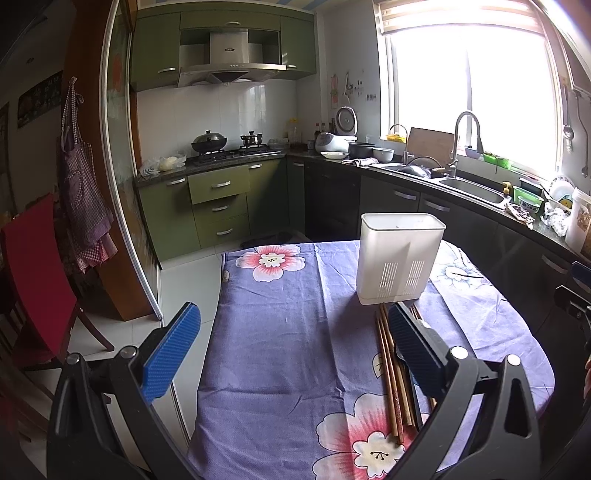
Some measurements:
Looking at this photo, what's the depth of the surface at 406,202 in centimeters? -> 103.3
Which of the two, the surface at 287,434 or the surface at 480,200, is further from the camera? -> surface at 480,200
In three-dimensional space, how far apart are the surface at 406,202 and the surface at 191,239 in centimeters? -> 165.2
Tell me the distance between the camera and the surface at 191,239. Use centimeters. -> 181.9
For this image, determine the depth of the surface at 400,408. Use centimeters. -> 21.6
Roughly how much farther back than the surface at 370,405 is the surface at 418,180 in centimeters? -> 72.9
